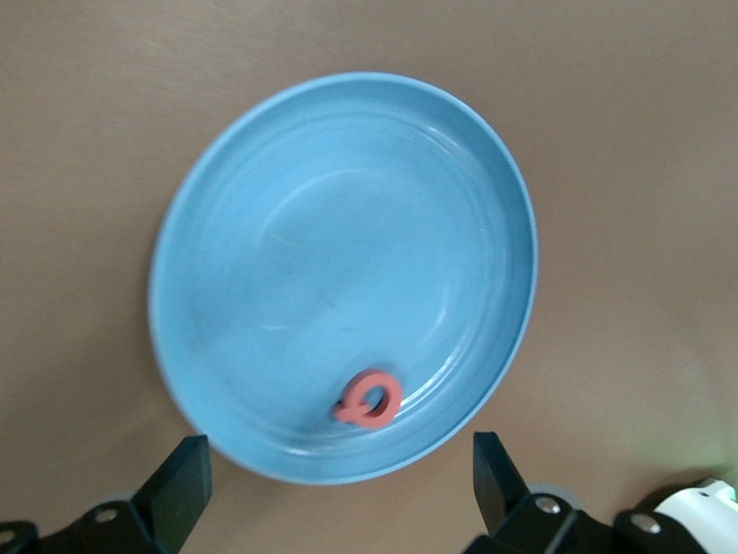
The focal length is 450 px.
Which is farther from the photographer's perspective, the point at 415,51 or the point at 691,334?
the point at 691,334

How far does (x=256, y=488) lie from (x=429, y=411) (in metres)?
0.10

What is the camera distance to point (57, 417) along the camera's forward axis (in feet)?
0.62

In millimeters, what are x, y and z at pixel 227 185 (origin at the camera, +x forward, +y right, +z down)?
(187, -61, -39)

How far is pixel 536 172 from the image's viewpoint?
0.879 feet

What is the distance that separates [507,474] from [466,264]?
0.15 metres

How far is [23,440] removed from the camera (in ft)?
0.61

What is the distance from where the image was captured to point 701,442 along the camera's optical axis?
423mm

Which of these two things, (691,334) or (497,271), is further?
(691,334)

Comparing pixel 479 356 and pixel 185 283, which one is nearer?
pixel 185 283

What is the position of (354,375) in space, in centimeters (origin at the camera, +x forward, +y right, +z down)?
(23.9, -0.9, 5.2)

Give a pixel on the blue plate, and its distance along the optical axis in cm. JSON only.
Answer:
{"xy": [290, 231], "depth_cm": 20.9}

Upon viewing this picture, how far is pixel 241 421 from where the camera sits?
0.679ft

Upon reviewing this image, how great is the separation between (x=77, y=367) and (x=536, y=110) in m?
0.27

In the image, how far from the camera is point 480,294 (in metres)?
0.26

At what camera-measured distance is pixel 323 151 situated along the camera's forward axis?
8.09 inches

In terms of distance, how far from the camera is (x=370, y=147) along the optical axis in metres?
0.21

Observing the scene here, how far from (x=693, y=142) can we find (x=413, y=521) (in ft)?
1.09
